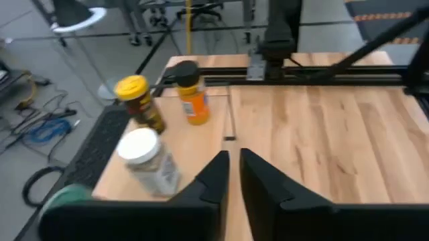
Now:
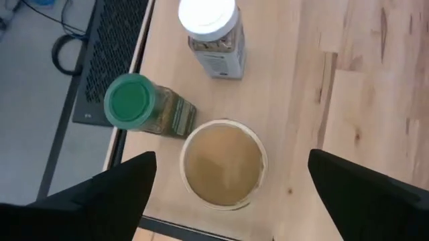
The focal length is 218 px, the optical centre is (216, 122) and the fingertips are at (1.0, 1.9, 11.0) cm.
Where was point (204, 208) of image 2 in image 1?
out of view
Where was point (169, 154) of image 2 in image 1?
out of view
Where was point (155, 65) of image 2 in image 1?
[106, 191]
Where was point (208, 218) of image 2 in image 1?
out of view
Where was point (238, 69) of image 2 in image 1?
[165, 186]
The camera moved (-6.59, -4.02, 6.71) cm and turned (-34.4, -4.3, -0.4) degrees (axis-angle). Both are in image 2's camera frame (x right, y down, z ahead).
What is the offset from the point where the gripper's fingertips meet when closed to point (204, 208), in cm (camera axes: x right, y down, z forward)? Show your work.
Same point in image 1: out of view, so can't triangulate
Depth ≈ 24.7 cm
Right of the camera = (x - centre x) * depth / focal length = (204 - 216) * 24.7 / 218 = -1.4 cm
Down from the camera = (y - centre y) * depth / focal length = (208 - 122) * 24.7 / 218 = 9.7 cm
From the fingertips = (right, down, depth) - fingertips = (-1.4, 9.7, 24.7) - (1.0, 1.9, 11.0) = (-2.4, 7.8, 13.7) cm
Between the fingers? no
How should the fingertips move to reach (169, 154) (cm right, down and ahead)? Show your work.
Same point in image 1: out of view, so can't triangulate
Depth ≈ 26.6 cm
Right of the camera = (x - centre x) * depth / focal length = (169 - 216) * 26.6 / 218 = -5.7 cm
Down from the camera = (y - centre y) * depth / focal length = (154 - 122) * 26.6 / 218 = 3.9 cm
From the fingertips = (right, down, depth) - fingertips = (-5.7, 3.9, 26.6) - (1.0, 1.9, 11.0) = (-6.7, 2.0, 15.6) cm
Between the fingers? no
